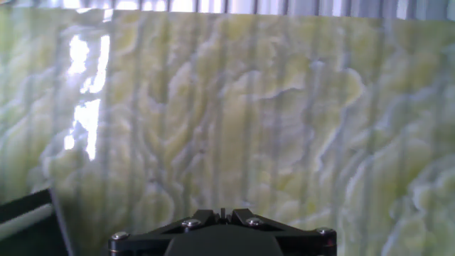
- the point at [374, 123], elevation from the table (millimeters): 0
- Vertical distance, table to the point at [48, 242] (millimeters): 83
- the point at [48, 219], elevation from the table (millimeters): 81
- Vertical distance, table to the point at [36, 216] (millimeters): 104
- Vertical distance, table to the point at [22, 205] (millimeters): 92
